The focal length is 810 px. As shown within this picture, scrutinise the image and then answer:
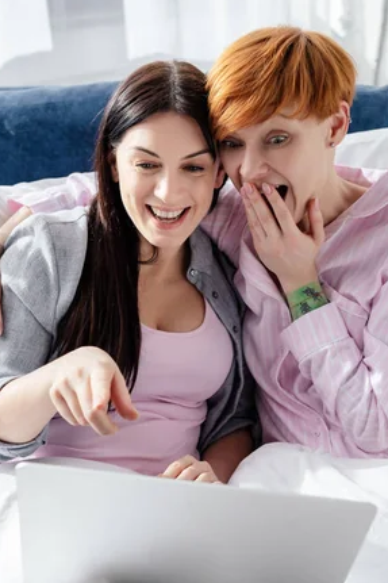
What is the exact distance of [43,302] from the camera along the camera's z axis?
109 cm

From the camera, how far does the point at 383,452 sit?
3.80ft

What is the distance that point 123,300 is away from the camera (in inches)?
44.5

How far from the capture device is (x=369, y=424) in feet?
3.58

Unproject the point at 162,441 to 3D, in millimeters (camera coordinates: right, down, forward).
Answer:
(-45, 219, 1175)

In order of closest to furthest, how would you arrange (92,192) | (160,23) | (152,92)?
(152,92) → (92,192) → (160,23)

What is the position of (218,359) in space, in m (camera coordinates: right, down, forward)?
(0.04, 0.10, 1.19)

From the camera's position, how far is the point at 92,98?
1.51m

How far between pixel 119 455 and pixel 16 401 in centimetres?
24

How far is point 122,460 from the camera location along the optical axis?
115 cm

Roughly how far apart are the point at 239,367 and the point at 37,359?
32 cm

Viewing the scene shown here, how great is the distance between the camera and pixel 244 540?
0.77 meters

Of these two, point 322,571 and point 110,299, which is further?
point 110,299

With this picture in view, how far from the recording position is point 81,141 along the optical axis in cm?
149

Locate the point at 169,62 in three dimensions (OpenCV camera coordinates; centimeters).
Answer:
(-3, -31, 111)

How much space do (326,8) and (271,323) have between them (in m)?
1.21

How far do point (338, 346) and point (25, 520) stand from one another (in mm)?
509

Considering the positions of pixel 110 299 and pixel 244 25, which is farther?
pixel 244 25

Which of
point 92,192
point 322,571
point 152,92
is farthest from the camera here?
point 92,192

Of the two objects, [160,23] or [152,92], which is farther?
[160,23]

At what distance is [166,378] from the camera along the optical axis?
1168mm

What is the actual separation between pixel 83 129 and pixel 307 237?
55 centimetres

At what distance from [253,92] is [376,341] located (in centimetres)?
37
